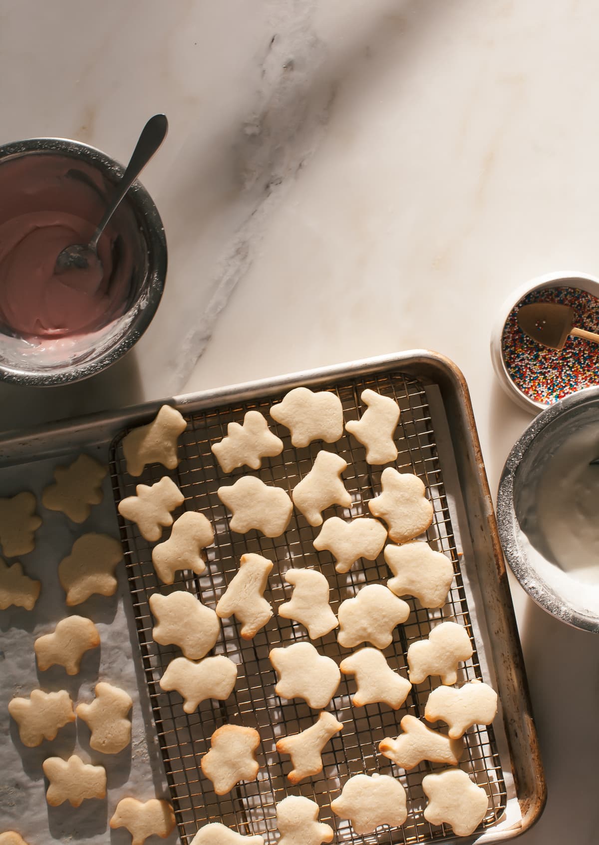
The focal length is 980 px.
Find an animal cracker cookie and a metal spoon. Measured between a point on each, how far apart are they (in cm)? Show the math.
Animal cracker cookie: pixel (247, 595), depth: about 73.3 cm
Metal spoon: pixel (127, 180), depth: about 67.9 cm
Gap in the image plane: about 30.6 cm
Depth gap = 73.3 - 67.9 = 5.4 cm
Total distance = sqrt(gap in the image plane^2 + depth gap^2) = sqrt(30.6^2 + 5.4^2) = 31.1 cm
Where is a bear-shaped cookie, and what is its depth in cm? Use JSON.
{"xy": [377, 427], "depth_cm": 74.2}
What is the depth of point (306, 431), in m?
0.741
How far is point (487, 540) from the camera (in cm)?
75.3
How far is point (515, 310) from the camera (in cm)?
77.2
